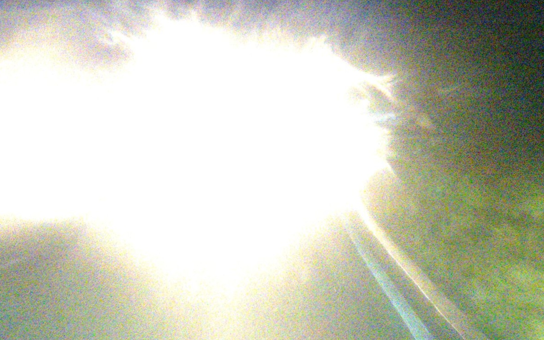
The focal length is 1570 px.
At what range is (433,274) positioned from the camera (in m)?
13.3

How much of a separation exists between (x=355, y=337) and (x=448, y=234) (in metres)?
5.89

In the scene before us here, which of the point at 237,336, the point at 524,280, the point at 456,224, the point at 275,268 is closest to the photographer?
the point at 237,336

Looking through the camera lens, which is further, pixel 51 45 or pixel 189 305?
pixel 51 45

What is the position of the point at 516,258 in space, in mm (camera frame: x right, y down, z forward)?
(2045, 733, 13211)

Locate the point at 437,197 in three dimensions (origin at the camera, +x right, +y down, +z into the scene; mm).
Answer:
(2315, 388, 22105)

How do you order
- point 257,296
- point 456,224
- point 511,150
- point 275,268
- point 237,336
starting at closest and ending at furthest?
point 237,336 < point 257,296 < point 275,268 < point 456,224 < point 511,150

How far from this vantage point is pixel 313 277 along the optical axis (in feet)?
47.4

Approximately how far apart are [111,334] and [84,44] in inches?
1676

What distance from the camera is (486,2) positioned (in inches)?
1404

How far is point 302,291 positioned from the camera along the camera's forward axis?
13.3m

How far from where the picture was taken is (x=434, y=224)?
18.1 metres

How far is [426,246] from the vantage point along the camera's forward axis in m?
16.1

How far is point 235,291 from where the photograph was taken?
43.1ft

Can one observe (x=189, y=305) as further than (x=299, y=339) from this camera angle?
Yes

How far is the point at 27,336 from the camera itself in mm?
10625

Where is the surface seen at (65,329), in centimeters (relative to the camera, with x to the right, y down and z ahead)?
(-144, 110, 1096)

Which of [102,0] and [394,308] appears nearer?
[394,308]

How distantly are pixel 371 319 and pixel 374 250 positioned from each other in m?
5.78

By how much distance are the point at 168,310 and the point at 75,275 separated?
229 cm

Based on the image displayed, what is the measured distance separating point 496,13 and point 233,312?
25132 millimetres

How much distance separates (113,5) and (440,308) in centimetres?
4136

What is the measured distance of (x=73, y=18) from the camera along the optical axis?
52.6m
